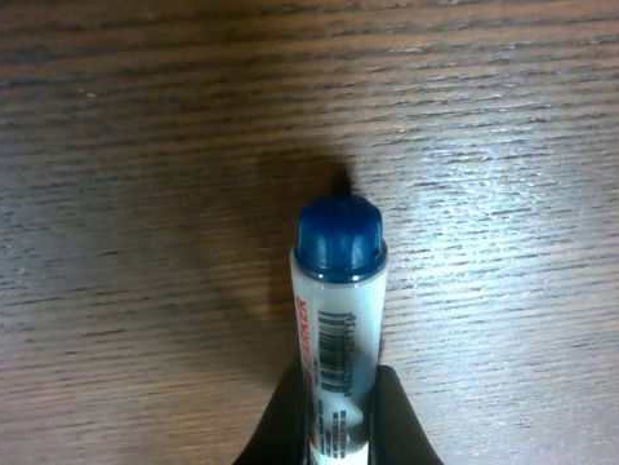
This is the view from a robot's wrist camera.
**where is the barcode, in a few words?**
on the side of the marker

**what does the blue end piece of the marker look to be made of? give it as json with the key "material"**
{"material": "plastic"}

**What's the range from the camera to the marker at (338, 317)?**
Depth: 0.067 m.

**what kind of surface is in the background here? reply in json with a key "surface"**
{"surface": "dark brown wood grain"}

